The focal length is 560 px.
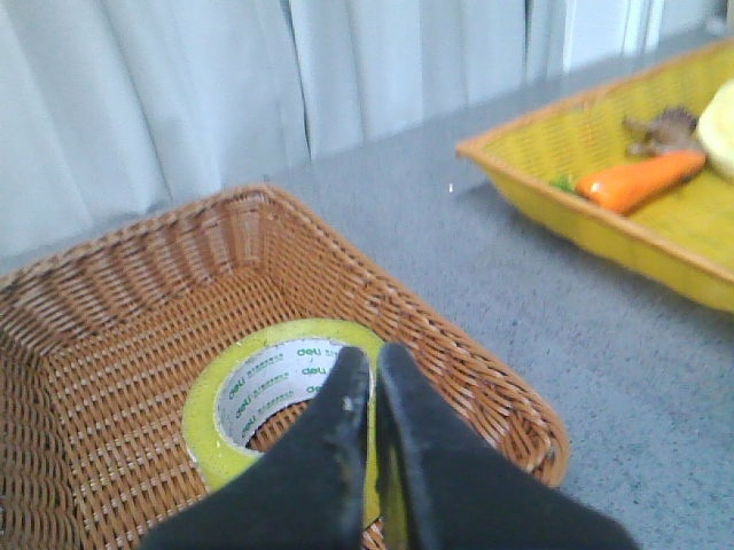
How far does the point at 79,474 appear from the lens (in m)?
0.315

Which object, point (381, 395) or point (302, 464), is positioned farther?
point (381, 395)

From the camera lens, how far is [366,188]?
1.945 ft

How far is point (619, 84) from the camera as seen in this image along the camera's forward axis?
22.08 inches

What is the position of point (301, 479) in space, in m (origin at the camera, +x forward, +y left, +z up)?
(0.064, 0.007, -0.026)

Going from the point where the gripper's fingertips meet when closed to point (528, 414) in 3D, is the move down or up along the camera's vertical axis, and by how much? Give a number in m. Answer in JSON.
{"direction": "down", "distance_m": 0.039}

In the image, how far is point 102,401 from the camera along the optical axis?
35.9cm

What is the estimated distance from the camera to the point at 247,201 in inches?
17.92

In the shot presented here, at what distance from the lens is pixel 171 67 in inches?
21.83

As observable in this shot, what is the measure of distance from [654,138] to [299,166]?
0.369 meters

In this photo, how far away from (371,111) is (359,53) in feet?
0.230

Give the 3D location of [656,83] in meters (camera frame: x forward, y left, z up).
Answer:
(0.574, -0.290, 0.170)

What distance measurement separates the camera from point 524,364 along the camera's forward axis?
14.39 inches

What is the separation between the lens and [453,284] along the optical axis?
17.38 inches

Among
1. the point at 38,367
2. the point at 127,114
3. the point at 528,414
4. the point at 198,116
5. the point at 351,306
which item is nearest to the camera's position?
the point at 528,414

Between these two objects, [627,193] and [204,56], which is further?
[204,56]

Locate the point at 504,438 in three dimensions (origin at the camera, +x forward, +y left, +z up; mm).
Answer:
(264, -63, -86)

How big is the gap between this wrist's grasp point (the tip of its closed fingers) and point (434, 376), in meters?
0.196

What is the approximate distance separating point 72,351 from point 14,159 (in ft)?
0.695

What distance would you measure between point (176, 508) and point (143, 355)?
0.126 m

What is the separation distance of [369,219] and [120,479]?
0.309 m

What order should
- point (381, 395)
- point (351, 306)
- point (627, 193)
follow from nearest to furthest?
point (381, 395) < point (351, 306) < point (627, 193)

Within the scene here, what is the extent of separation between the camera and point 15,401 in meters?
0.332

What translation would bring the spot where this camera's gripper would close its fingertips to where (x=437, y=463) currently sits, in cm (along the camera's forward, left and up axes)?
(-4.8, -0.9, 0.8)

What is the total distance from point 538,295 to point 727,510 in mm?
179

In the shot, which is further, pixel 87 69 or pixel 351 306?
pixel 87 69

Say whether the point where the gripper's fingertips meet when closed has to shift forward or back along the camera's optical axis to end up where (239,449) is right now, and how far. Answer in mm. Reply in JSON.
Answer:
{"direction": "forward", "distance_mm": 140}
